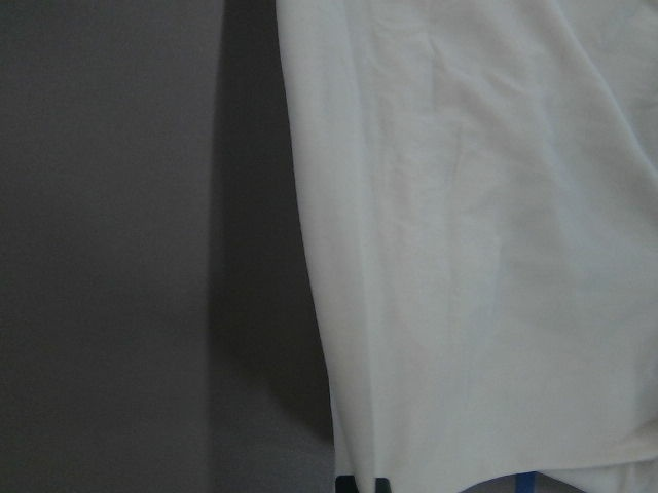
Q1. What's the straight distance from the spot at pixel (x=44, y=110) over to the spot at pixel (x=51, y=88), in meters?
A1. 0.009

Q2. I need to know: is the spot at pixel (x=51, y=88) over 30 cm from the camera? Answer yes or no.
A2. No

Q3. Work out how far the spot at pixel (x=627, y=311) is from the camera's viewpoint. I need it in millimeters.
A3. 246

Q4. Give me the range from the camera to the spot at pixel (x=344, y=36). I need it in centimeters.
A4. 19.8

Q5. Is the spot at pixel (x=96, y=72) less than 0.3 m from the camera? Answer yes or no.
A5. Yes

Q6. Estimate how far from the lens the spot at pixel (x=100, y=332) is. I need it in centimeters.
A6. 18.1

